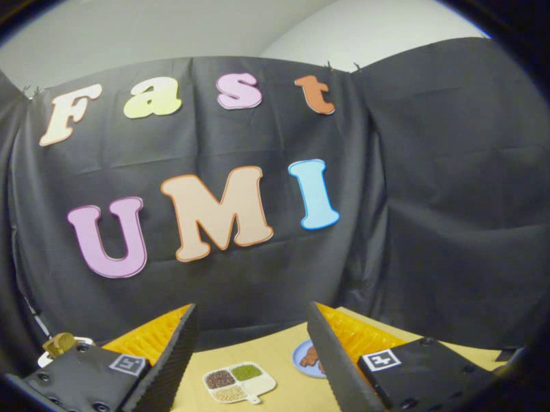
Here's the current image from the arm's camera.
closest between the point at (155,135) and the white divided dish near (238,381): the white divided dish near (238,381)
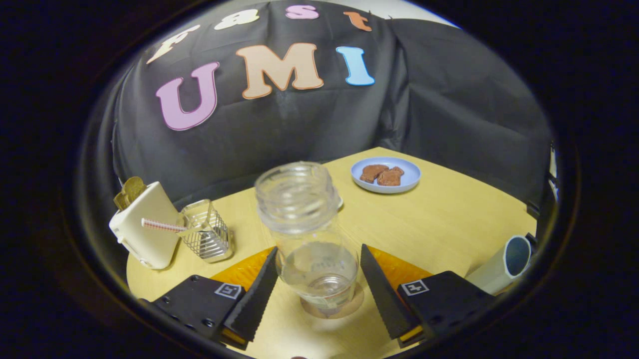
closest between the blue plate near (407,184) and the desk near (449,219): the desk
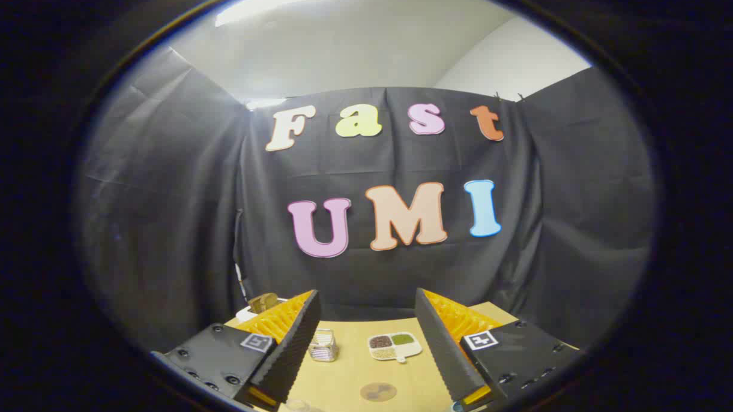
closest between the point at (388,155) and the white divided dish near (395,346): the white divided dish near (395,346)
